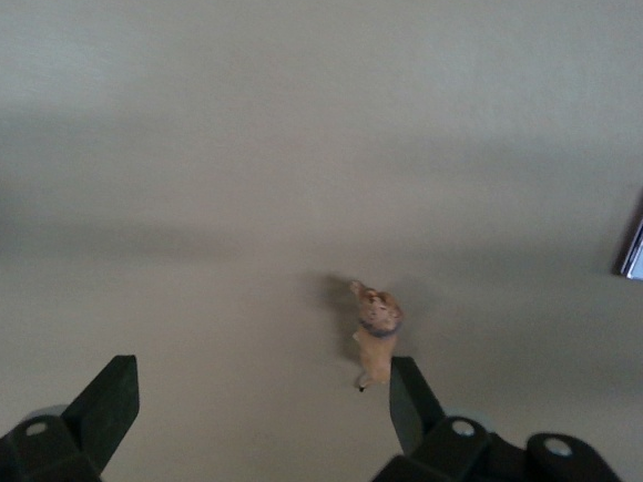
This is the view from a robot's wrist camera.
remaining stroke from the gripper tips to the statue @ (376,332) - 15.6 cm
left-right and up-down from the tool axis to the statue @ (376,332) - Right 7.4 cm, down 3.6 cm
